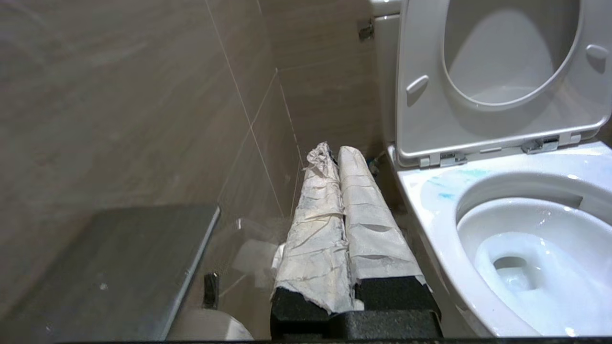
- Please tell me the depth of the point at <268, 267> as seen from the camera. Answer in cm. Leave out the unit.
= 64.4
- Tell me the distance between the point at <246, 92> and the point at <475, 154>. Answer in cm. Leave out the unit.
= 48.9
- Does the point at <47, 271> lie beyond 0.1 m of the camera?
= Yes
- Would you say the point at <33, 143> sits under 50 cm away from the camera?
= Yes
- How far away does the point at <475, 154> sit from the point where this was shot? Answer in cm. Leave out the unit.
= 62.9
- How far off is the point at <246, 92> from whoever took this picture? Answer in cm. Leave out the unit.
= 63.8
